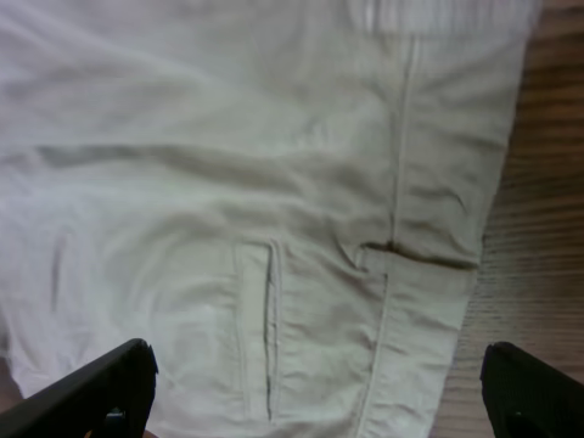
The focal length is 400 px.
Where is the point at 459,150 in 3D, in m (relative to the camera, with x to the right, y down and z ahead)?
(0.068, -0.028, 0.155)

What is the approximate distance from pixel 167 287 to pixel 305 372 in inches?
3.96

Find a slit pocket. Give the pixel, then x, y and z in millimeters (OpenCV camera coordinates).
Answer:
(267,329), at (-14, 63, 226)

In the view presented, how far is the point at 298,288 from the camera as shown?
21.0 centimetres

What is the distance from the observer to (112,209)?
249mm

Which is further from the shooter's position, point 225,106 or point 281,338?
point 281,338

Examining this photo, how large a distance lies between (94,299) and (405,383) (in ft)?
0.74

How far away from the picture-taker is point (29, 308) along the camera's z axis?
346mm

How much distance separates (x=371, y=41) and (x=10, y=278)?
34.6 cm

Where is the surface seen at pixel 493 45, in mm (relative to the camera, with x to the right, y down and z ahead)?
(72, -62, 135)

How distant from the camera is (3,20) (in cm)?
22.4

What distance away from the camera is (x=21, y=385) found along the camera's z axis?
1.380 feet

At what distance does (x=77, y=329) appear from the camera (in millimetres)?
324

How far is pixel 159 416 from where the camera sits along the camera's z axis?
0.988 ft

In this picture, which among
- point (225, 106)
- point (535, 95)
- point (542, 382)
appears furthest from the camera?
point (225, 106)

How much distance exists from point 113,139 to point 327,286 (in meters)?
0.14

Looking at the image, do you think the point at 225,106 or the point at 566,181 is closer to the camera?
the point at 566,181

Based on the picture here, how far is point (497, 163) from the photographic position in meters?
0.15
